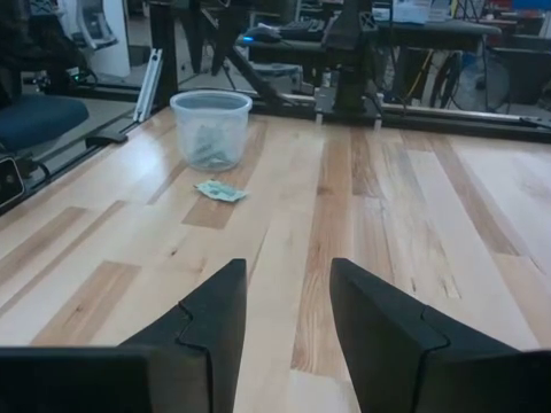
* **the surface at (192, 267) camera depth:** 31.8 centimetres.
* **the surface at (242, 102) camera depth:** 48.7 centimetres.
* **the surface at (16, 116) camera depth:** 135.0 centimetres.
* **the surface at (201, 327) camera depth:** 6.4 centimetres.
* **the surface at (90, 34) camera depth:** 321.8 centimetres.
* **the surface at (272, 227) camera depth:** 38.3 centimetres.
